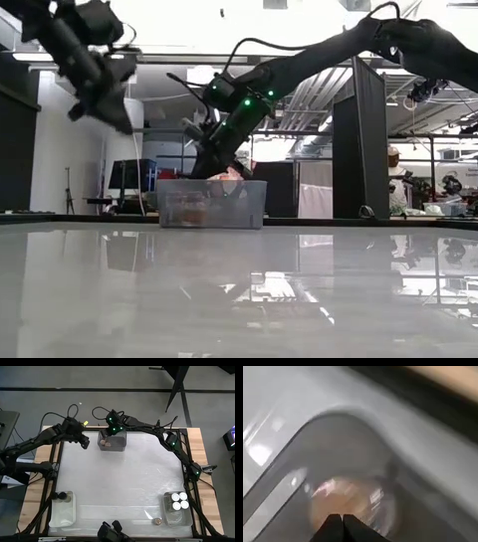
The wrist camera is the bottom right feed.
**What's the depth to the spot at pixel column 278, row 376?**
I'd estimate 10 in.

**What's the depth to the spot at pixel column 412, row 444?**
I'd estimate 8 in.

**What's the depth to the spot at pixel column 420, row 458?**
I'd estimate 8 in.

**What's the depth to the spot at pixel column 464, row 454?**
I'd estimate 7 in.

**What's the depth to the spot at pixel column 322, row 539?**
I'd estimate 3 in.

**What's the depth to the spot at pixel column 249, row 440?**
I'd estimate 10 in.

